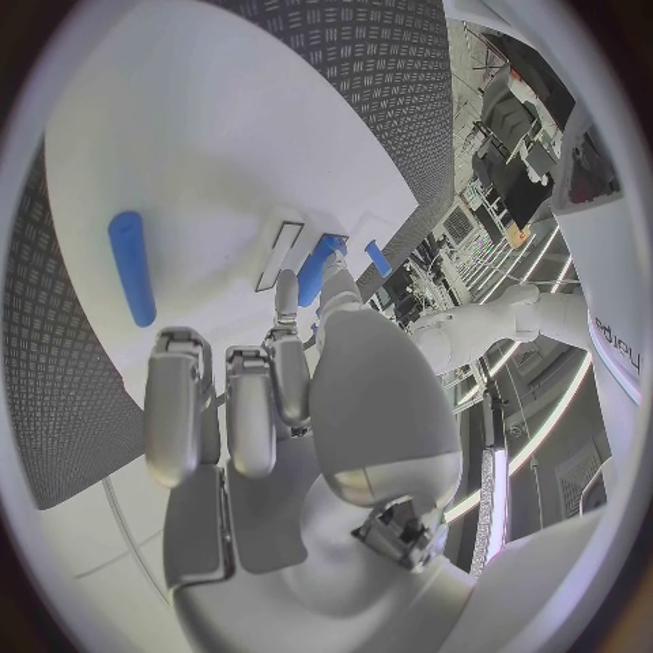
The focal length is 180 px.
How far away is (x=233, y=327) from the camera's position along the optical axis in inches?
6.67

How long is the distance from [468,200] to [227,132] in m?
3.240

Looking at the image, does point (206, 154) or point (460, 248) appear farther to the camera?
point (460, 248)

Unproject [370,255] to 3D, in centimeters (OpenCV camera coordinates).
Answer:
(6.9, -7.8, 24.1)

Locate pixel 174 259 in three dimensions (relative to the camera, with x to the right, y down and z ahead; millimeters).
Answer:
(-81, -29, 80)

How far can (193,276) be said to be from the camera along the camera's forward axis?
0.323 ft

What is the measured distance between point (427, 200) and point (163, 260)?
0.382m

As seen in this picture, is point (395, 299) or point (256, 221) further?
point (395, 299)

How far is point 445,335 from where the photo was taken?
32.3cm

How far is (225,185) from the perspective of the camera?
0.240ft

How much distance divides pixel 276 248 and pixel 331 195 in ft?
0.174

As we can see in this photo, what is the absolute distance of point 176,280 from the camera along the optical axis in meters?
0.090

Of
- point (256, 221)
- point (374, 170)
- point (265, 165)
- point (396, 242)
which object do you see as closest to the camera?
point (265, 165)

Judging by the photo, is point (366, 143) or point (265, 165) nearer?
point (265, 165)

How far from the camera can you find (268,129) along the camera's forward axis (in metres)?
0.066

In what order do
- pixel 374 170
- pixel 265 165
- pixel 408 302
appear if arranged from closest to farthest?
pixel 265 165, pixel 374 170, pixel 408 302

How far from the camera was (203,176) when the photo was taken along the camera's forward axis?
6.2cm

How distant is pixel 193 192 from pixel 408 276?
1.855 meters

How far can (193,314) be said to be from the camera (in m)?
0.121

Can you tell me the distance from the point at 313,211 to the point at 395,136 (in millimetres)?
92

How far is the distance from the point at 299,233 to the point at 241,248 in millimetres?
47

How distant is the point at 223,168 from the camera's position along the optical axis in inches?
2.61

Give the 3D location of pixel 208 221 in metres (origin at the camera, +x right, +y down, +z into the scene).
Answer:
(-0.059, -0.044, 0.081)
